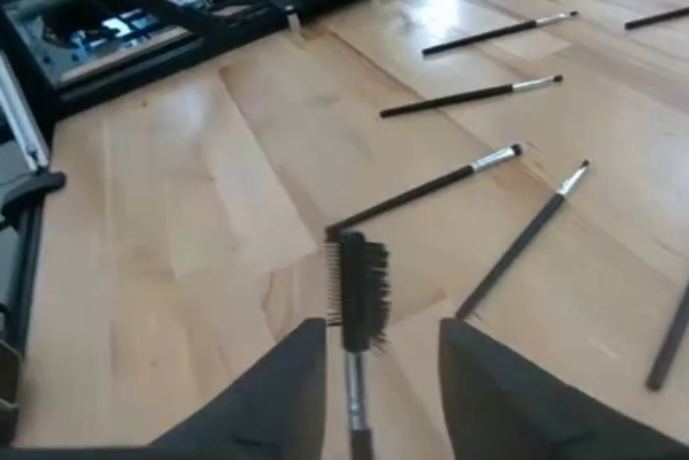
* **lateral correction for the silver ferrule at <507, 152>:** 10.4 cm right
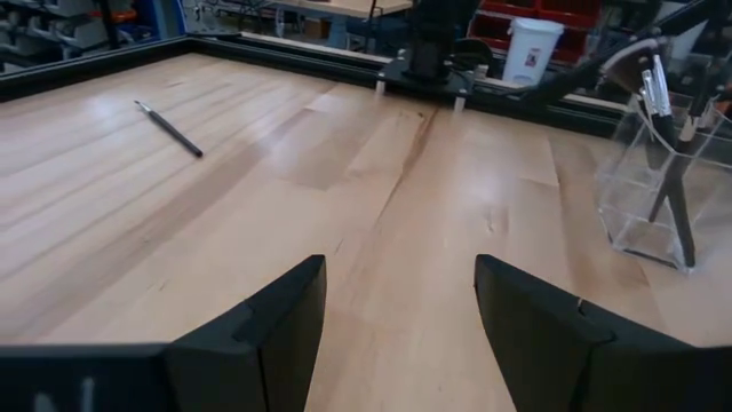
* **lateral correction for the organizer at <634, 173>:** 19.0 cm right
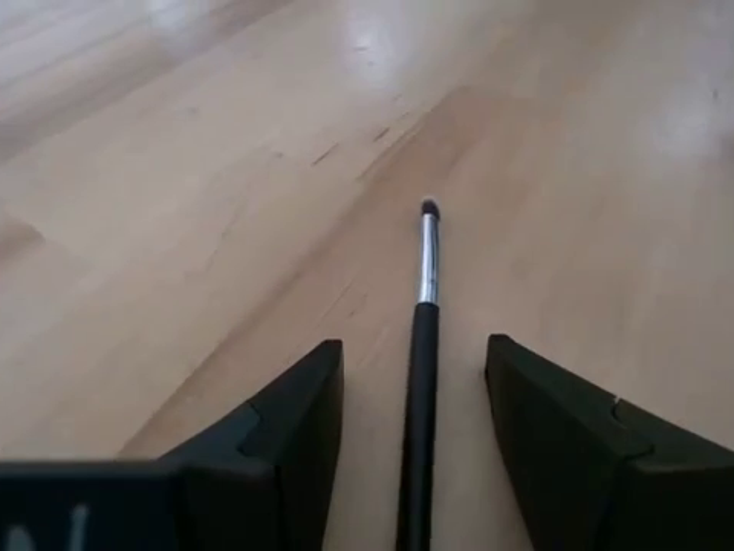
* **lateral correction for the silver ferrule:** 0.4 cm right
